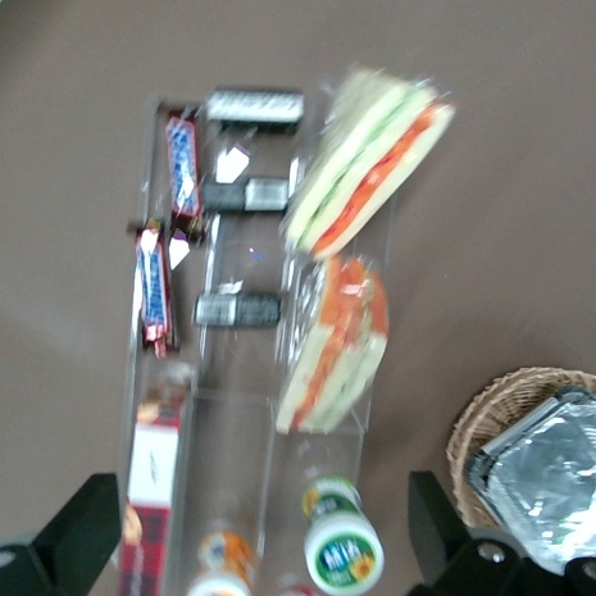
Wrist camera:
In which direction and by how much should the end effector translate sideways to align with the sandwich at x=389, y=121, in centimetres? right: 6.7 cm
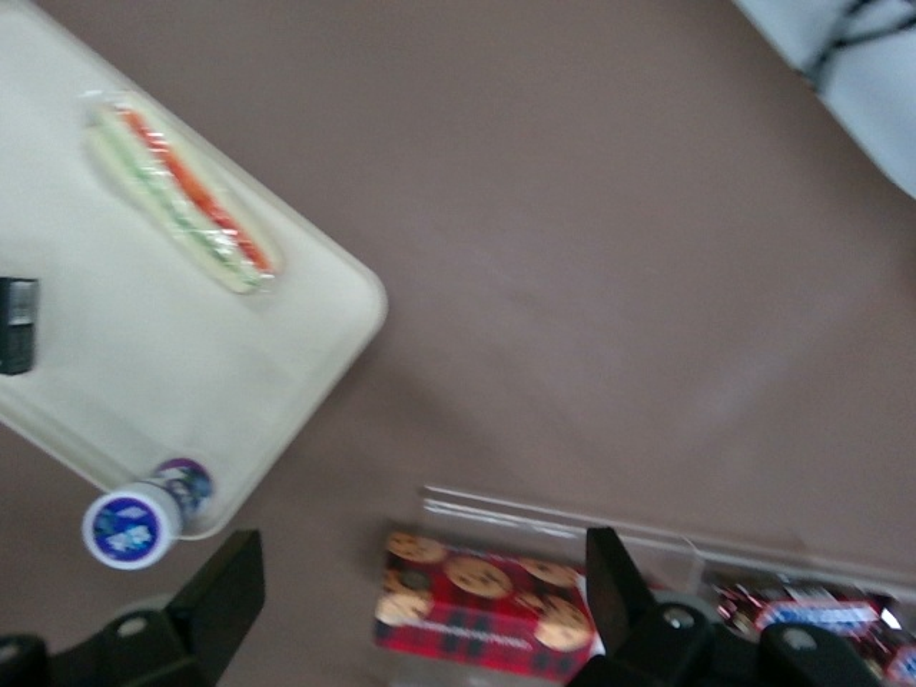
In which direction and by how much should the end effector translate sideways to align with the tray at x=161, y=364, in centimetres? left: 23.3 cm
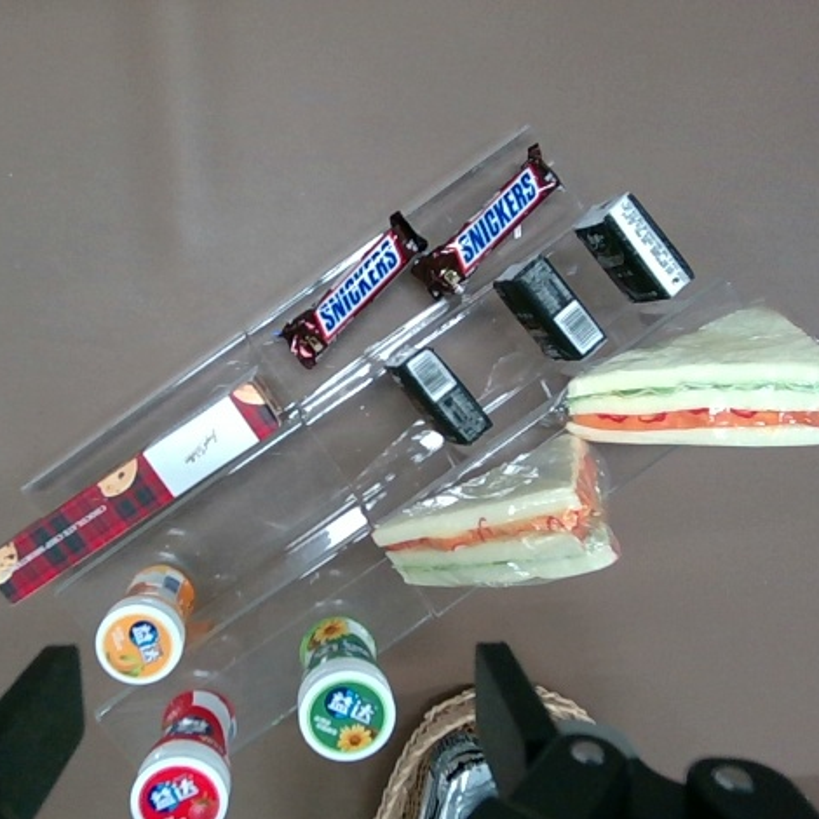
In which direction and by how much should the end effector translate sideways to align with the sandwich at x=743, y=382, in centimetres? right: 24.6 cm
